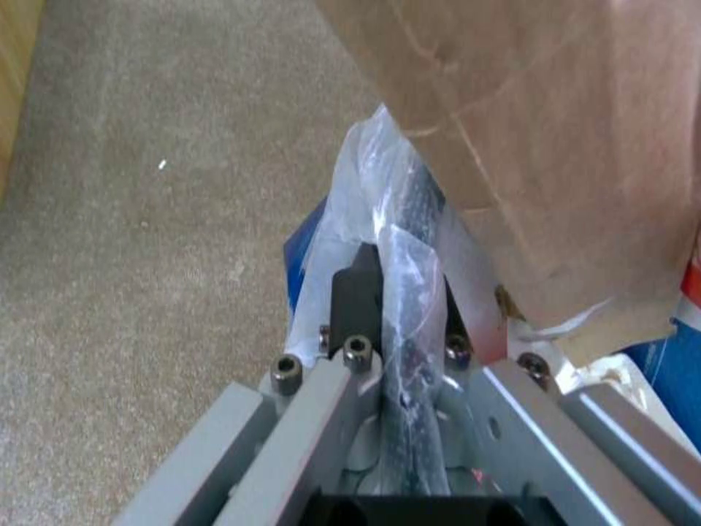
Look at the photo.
camera to the spot at 437,456 longer than camera to the spot at 555,440? Yes or no?
yes
What is the depth value of the spot at 647,294? [meters] Digits only.
0.141
From the camera's point of view, is the spot at 94,107 more than 1.2 metres away? Yes or no?
no
Is the gap between the camera and the spot at 120,34 smaller than 0.8 metres? Yes or no?
yes
